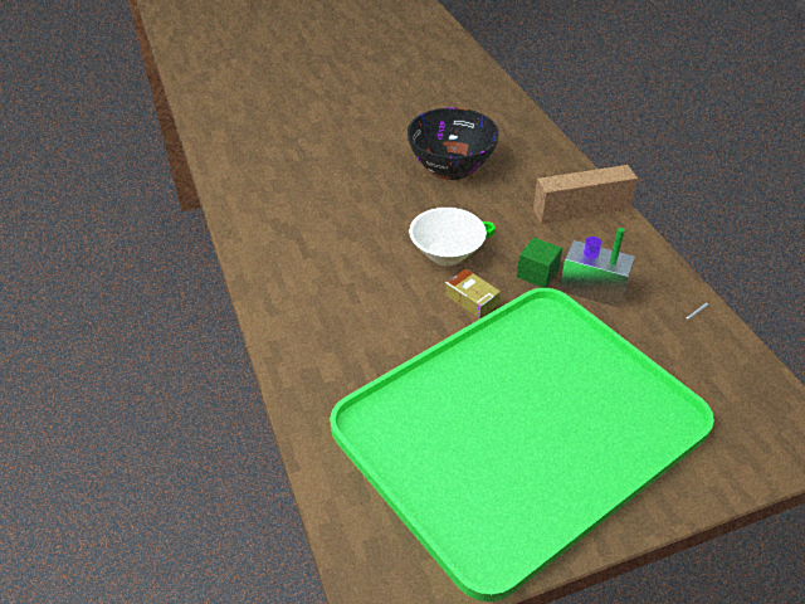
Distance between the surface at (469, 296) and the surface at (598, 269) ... 15 centimeters
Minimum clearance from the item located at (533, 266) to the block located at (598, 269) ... 1 centimeter
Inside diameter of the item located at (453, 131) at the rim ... 12 centimeters
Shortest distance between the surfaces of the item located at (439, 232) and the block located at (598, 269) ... 10 centimeters
